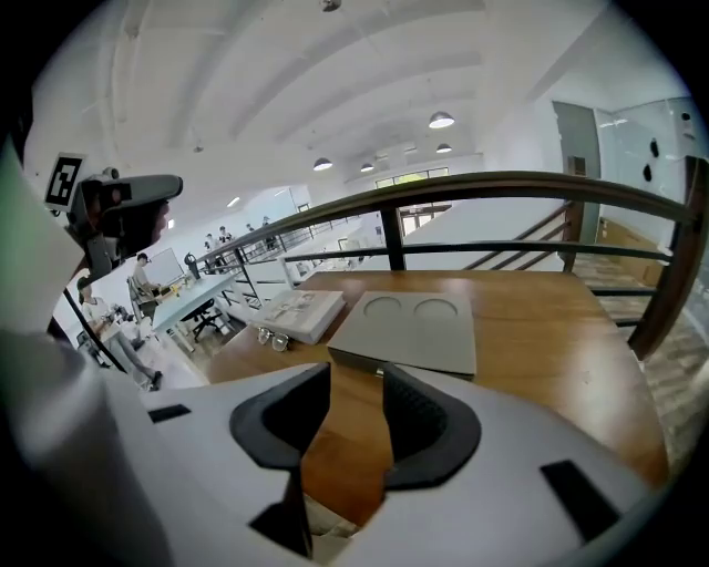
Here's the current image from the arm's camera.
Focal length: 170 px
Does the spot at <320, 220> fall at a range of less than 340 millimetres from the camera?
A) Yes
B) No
B
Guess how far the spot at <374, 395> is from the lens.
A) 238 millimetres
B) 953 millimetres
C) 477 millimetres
A
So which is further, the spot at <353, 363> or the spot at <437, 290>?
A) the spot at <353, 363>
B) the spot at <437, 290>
B
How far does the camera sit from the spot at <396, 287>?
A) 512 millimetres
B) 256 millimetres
A
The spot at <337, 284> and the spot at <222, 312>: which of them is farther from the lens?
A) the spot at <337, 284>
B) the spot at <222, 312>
B
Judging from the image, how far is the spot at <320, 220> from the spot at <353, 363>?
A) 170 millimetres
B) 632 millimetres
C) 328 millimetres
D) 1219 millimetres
B
